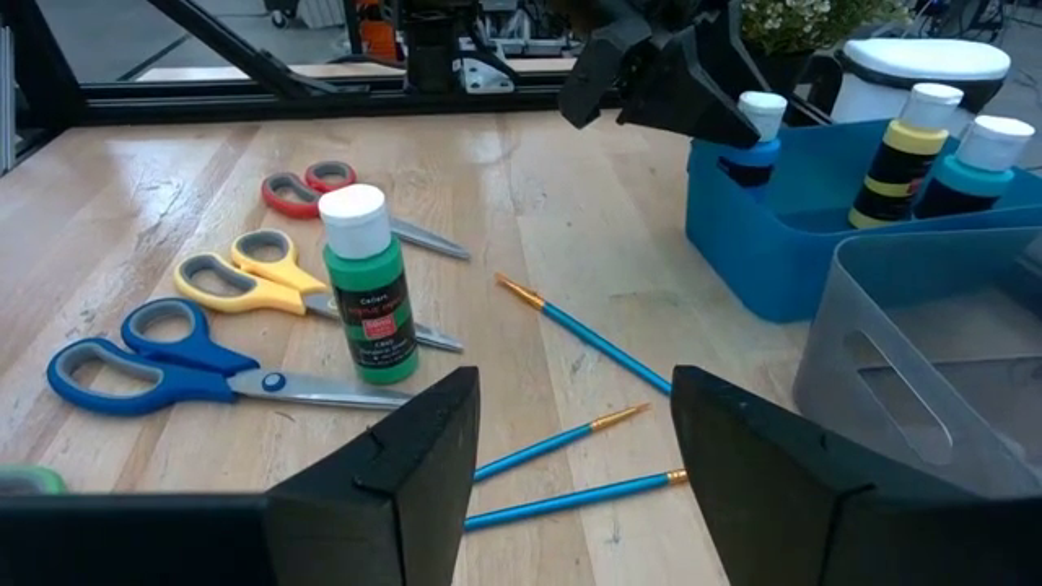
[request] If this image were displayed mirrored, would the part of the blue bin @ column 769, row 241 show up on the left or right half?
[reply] Left.
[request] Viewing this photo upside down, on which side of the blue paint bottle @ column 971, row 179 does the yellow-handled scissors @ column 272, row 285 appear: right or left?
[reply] Right.
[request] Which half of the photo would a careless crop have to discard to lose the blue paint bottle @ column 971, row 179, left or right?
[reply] Right.
